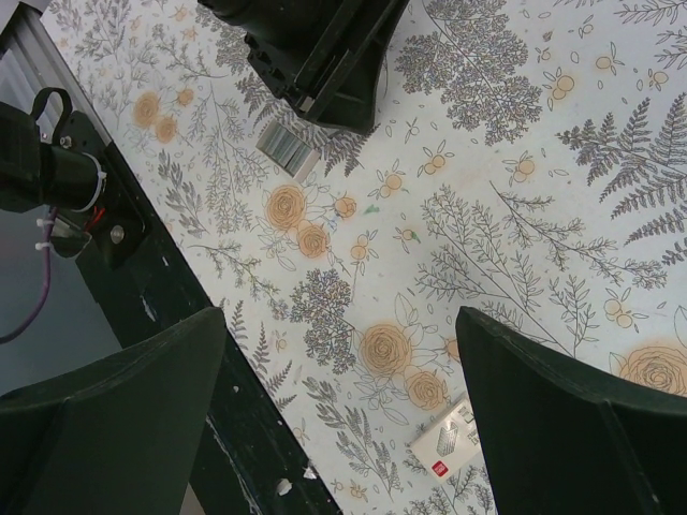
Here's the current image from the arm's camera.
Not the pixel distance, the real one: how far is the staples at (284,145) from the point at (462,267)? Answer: 17.7 cm
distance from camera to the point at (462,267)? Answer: 29.9 cm
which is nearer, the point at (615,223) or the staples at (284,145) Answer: The point at (615,223)
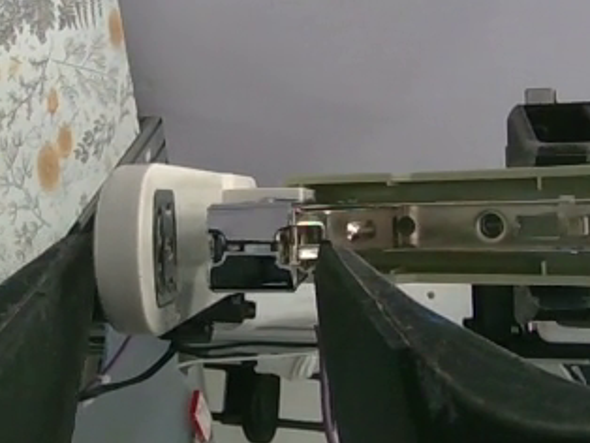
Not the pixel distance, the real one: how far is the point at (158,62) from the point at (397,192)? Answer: 67.6 cm
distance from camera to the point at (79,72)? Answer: 63.8 cm
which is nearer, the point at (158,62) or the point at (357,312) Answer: The point at (357,312)
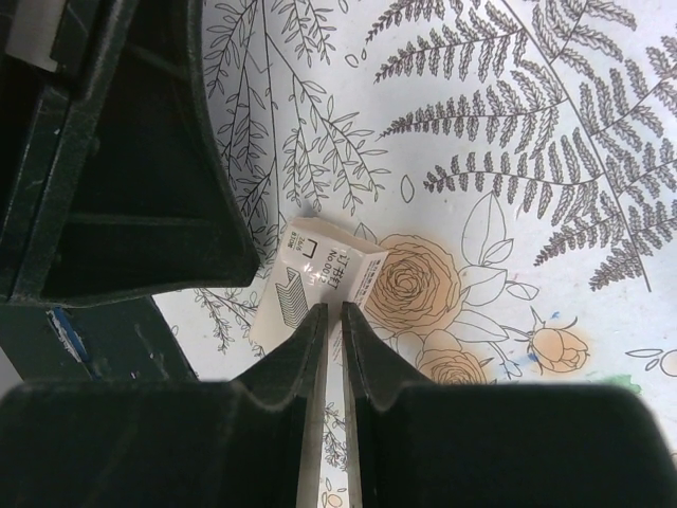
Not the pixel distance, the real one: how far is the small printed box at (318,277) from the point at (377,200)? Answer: 3.4 cm
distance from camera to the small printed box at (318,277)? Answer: 14.8 cm
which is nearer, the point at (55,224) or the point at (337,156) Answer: The point at (55,224)
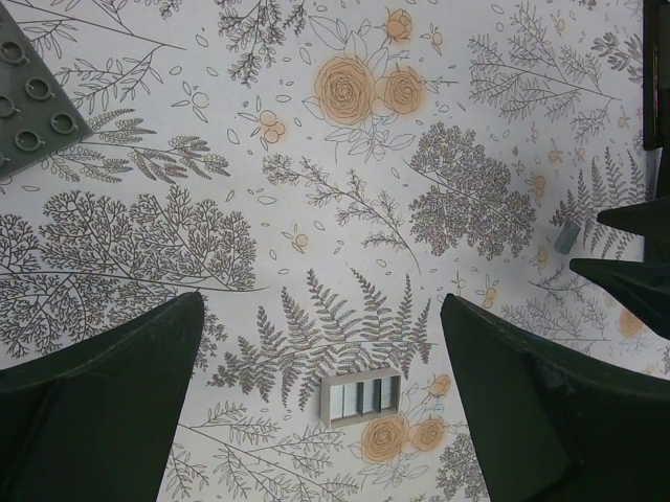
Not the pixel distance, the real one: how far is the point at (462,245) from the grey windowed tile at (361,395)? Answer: 12.8 cm
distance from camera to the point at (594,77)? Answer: 32.9 cm
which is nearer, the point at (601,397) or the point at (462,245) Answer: The point at (601,397)
